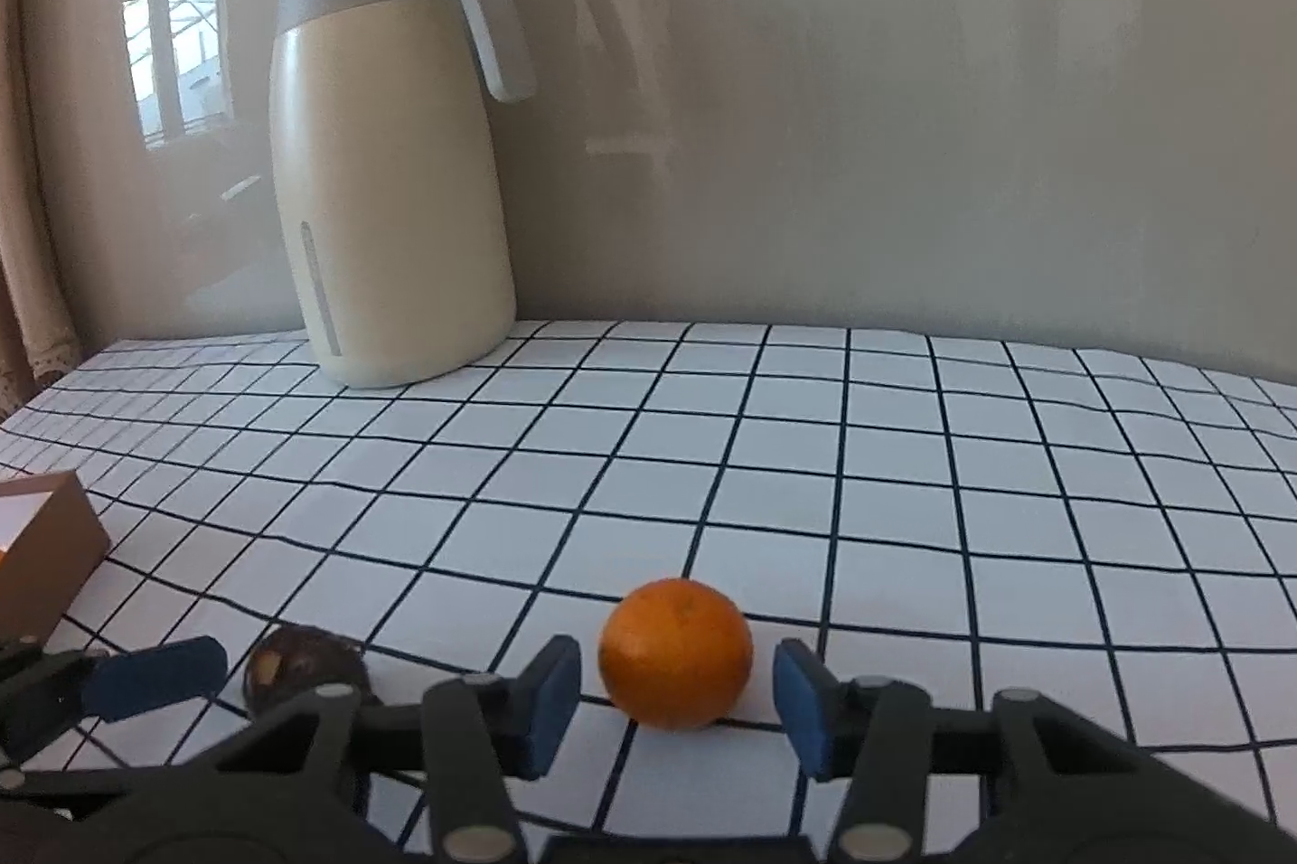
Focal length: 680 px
(1) When the orange at <677, 653> and the brown fruit at <305, 667> are slid together sideways, which edge of the orange at <677, 653> makes contact, right or left?
Solution: Left
(2) A box must be placed so both the orange at <677, 653> and the brown fruit at <305, 667> are to its right in the image. Which one should it sit just beside, the orange at <677, 653> or the brown fruit at <305, 667>?
Solution: The brown fruit
